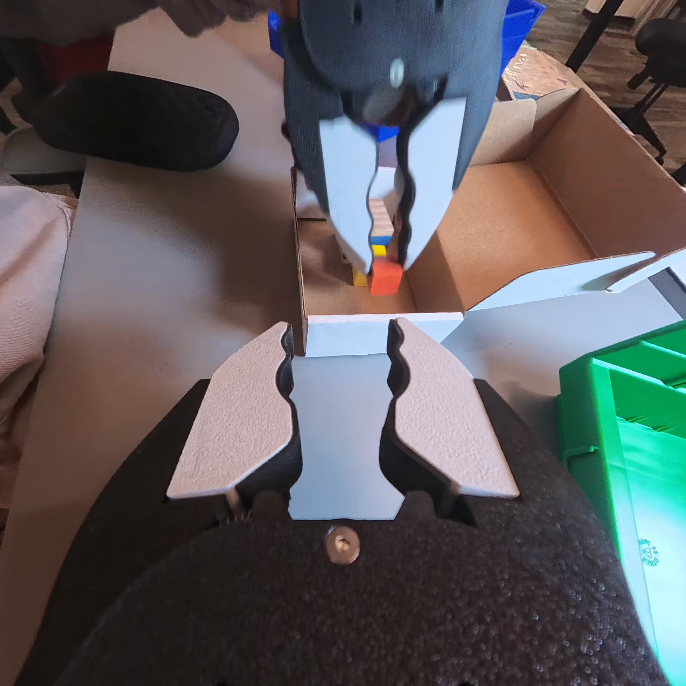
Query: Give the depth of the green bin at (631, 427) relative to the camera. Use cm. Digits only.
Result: 23.0
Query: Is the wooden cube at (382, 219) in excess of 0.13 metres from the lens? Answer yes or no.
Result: yes
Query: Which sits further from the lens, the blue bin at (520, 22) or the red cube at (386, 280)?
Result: blue bin
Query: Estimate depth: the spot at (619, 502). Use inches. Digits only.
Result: 6.0
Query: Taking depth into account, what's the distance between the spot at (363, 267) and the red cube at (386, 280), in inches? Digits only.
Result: 0.7
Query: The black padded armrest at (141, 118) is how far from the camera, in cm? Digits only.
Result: 28.8
